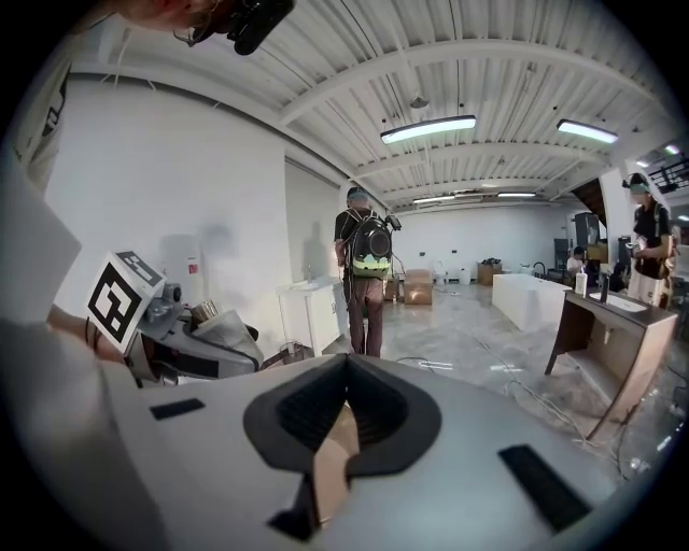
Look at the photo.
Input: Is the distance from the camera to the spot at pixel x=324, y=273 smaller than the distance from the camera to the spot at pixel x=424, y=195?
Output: yes
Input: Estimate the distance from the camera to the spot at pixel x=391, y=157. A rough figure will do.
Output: 2.8 m
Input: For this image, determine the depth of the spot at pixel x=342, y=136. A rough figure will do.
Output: 2.2 m
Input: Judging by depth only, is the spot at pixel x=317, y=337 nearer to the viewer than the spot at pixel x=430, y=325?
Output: yes
